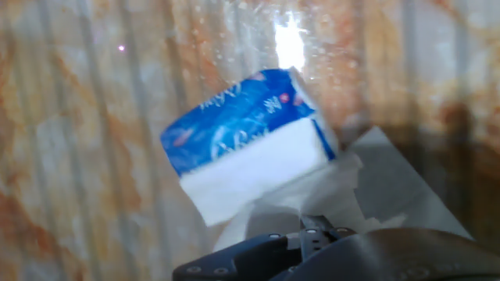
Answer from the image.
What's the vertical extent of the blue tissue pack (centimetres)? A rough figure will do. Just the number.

5

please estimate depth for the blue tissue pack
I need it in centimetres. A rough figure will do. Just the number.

33

